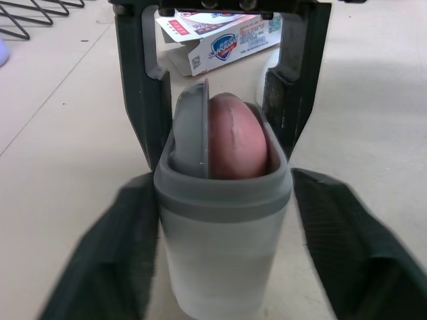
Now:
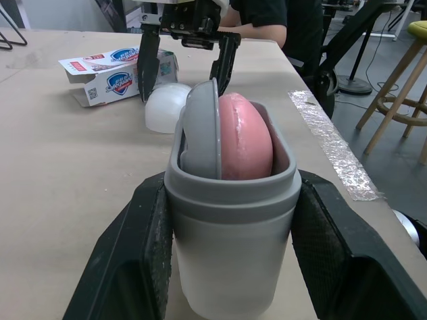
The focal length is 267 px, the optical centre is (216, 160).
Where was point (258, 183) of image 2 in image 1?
moved
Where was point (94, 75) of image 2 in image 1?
[199, 41]
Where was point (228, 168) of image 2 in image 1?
moved
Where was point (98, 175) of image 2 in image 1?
hidden
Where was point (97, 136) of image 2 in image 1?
hidden
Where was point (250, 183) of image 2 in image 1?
moved
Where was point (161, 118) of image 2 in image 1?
hidden
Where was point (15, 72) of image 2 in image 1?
[106, 28]
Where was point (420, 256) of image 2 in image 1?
out of view
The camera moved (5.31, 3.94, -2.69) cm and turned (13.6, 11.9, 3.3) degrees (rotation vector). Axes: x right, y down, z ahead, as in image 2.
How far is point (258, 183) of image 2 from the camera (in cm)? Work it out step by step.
Match in image 1: it moved, so can't triangulate
Estimated depth ≈ 6.5 cm
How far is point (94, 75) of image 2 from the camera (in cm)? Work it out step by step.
Match in image 1: (199, 41)
Lens distortion: small
With the camera's turn undone = (199, 41) rotated by (-13.6, -11.9, -3.3) degrees = (140, 111)
Disparity in x = 140 − 94 = 46 px
Pixels from centre = 140 − 216 = -76 px
Depth = (focal length × move right − pixels from centre × move ahead) ÷ disparity = (267 × 5.31 − (-76) × (-2.69)) ÷ 46 = (1417.77 − 204.44) ÷ 46 = 1213.33 ÷ 46 = 26.4 cm
